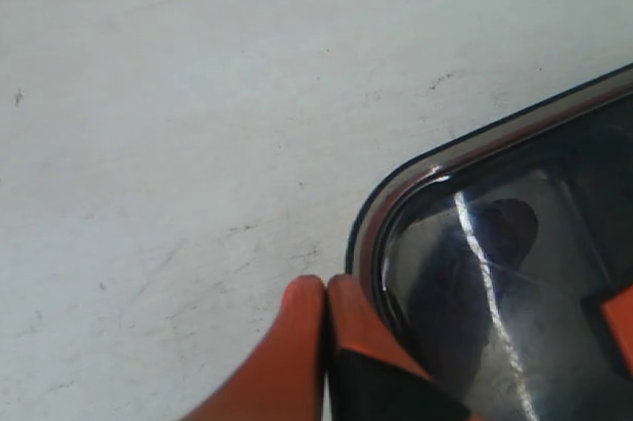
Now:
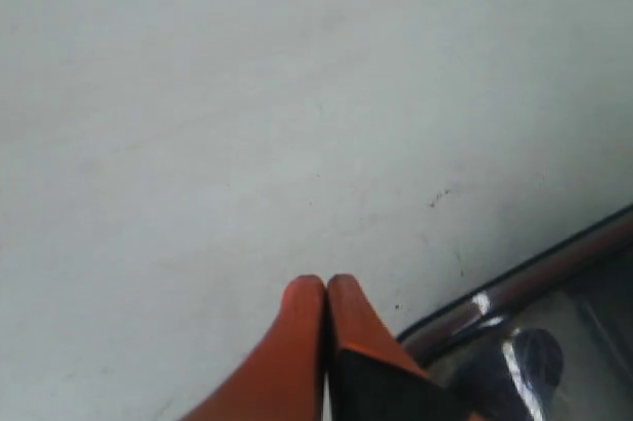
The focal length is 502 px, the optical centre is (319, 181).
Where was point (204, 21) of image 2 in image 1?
out of view
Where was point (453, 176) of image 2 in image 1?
[456, 61]
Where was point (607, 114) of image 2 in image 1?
[609, 12]
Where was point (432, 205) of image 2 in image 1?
[433, 87]
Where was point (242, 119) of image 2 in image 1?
out of view
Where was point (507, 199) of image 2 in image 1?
[505, 86]
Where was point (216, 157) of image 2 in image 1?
[228, 27]
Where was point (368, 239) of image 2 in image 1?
[370, 115]
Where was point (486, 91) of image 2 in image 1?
out of view
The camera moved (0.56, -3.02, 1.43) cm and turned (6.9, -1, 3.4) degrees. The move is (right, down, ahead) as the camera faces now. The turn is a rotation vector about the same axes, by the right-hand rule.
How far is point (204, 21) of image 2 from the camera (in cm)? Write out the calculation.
In image 1: out of view, so can't triangulate
Depth by eye ≈ 25.2 cm
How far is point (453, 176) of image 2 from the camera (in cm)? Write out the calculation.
In image 1: (456, 61)
Lens distortion: small
With the camera's turn undone = (456, 61) rotated by (-6.9, 1, -3.4) degrees = (457, 115)
Shift in y = 115 - 176 = -61 px
Pixels from centre = 115 - 181 = -66 px
Depth = (focal length * move down - pixels from centre * move ahead) / shift = (502 * (-3.02) - (-66) * 1.43) / (-61) = (-1516.04 - (-94.38)) / (-61) = -1421.66 / (-61) = 23.3 cm
